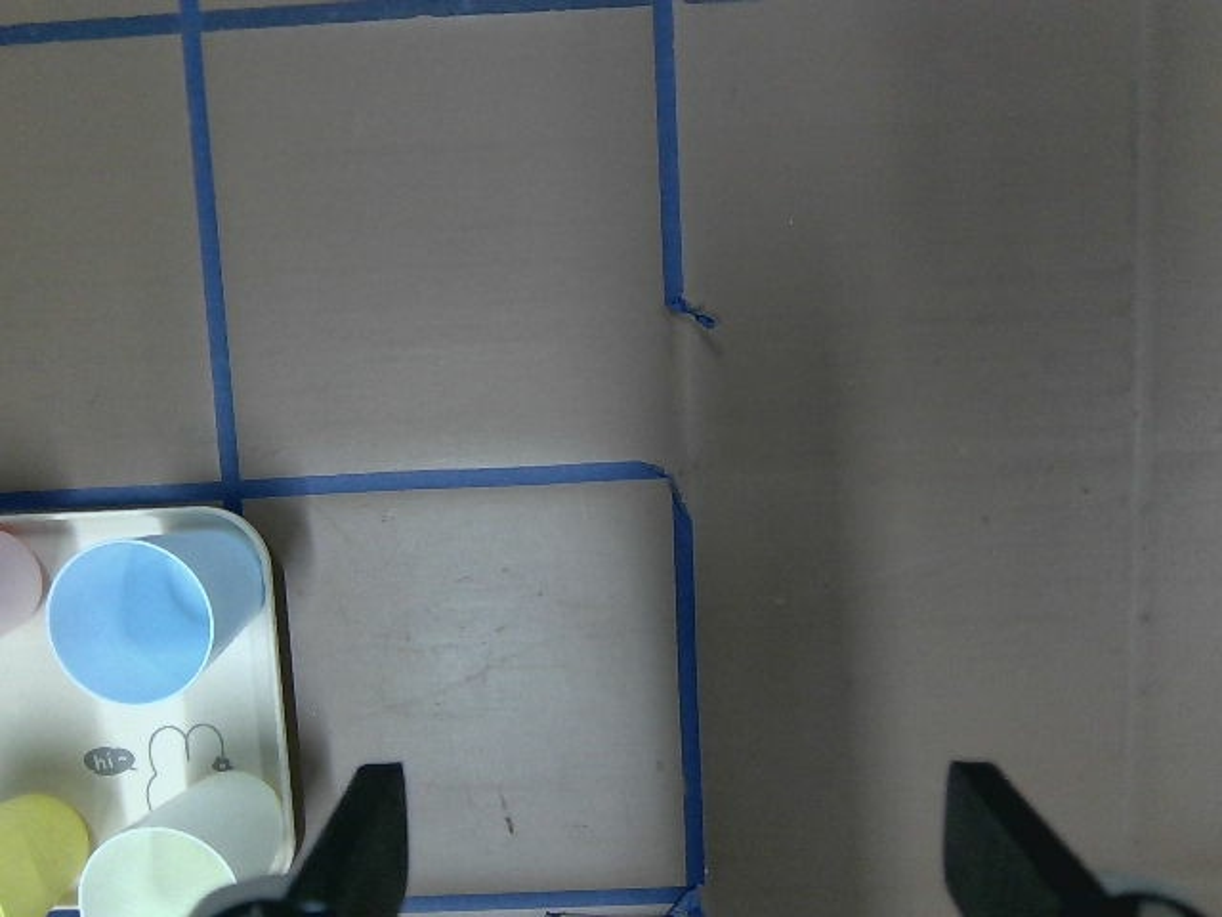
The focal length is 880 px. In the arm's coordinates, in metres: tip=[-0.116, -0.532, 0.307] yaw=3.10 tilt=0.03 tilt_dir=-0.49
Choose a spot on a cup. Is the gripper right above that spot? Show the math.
Cup: at (142, 610)
Where the gripper would land: (653, 514)
Offset right in the image ≈ -0.262 m
Offset up in the image ≈ -0.043 m
Image right, in the arm's axes = (cos(yaw), sin(yaw)) = (cos(3.10), sin(3.10)) = (-0.999, 0.042)
Image up, in the arm's axes = (-sin(yaw), cos(yaw)) = (-0.042, -0.999)
Move = offset right × image right + offset up × image up = -0.262 × (-0.999, 0.042) + (-0.043) × (-0.042, -0.999) = (0.264, 0.032) m
New position = tip + move = (-0.116, -0.532) + (0.264, 0.032) = (0.148, -0.500) m
Length of the move = √(0.264² + 0.032²) = 0.266 m
Lined up (within 0.02 m)? 0.266 ≥ 0.02, so no
